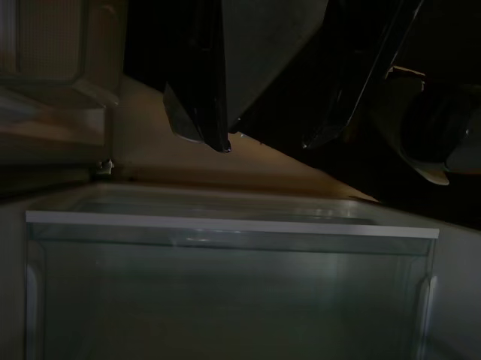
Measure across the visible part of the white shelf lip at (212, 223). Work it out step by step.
Physical size ~ 43.0 cm
Opposite edges: (26, 216), (438, 233)
Size in pixels = sqrt((438 - 26)**2 + (233 - 216)**2) = 412 px
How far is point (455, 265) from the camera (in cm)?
31.2
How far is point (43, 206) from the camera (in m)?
0.299
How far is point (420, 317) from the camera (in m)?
0.345
